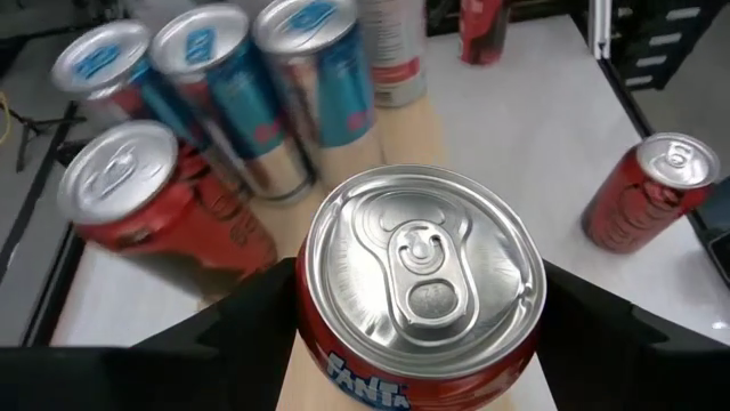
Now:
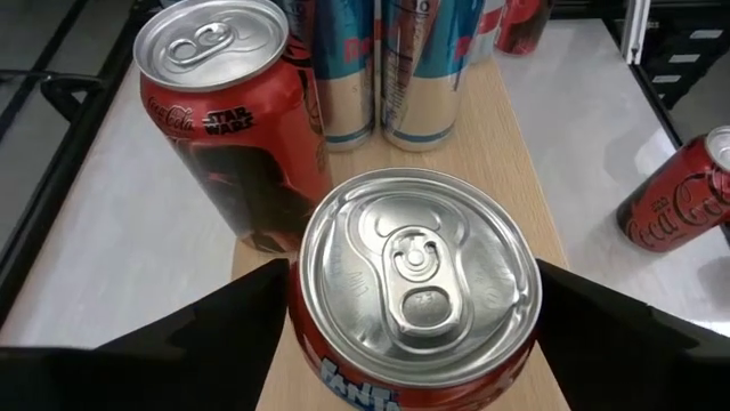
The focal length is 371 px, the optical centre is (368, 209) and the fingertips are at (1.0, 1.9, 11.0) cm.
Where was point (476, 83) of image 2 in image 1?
[406, 124]
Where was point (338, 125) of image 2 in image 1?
[276, 187]
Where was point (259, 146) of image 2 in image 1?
[172, 248]
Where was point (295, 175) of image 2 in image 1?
[214, 256]
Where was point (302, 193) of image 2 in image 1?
[229, 266]
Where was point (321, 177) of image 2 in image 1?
[245, 248]
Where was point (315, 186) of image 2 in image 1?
[241, 257]
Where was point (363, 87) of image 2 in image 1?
[290, 153]
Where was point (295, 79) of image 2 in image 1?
[188, 191]
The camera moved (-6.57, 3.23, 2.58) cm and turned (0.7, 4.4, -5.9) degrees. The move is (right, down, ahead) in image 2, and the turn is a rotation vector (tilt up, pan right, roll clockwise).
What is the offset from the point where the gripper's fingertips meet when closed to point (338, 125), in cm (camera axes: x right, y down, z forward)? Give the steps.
Match in image 1: (276, 187)
Lens distortion: small
With the camera's turn undone = (276, 187) rotated by (-0.7, -4.4, 5.9) degrees = (248, 180)
Parallax in x = 248 - 338 = -90 px
Pixels from centre = 248 - 368 = -120 px
Depth = (focal length × move right - pixels from centre × move ahead) / parallax = (371 × (-6.57) - (-120) × 2.58) / (-90) = (-2437.47 - (-309.6)) / (-90) = -2127.87 / (-90) = 23.6 cm
Right of the camera = (x - centre x) × depth / focal length = (338 - 368) × 23.6 / 371 = -1.9 cm
Down from the camera = (y - centre y) × depth / focal length = (125 - 209) × 23.6 / 371 = -5.3 cm
Offset = (right, down, depth) - fingertips = (-1.9, -5.3, 23.6) - (1.0, 1.9, 11.0) = (-2.9, -7.2, 12.6) cm
Between the fingers? no
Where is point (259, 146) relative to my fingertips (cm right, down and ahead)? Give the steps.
Match in image 1: (172, 248)
Lens distortion: small
With the camera's turn undone = (172, 248) rotated by (-0.7, -4.4, 5.9) degrees = (130, 232)
Parallax in x = 130 - 259 = -129 px
Pixels from centre = 130 - 368 = -238 px
Depth = (focal length × move right - pixels from centre × move ahead) / parallax = (371 × (-6.57) - (-238) × 2.58) / (-129) = (-2437.47 - (-614.04)) / (-129) = -1823.43 / (-129) = 14.1 cm
Right of the camera = (x - centre x) × depth / focal length = (259 - 368) × 14.1 / 371 = -4.1 cm
Down from the camera = (y - centre y) × depth / focal length = (146 - 209) × 14.1 / 371 = -2.4 cm
Offset = (right, down, depth) - fingertips = (-4.1, -2.4, 14.1) - (1.0, 1.9, 11.0) = (-5.1, -4.3, 3.1) cm
Between the fingers? no
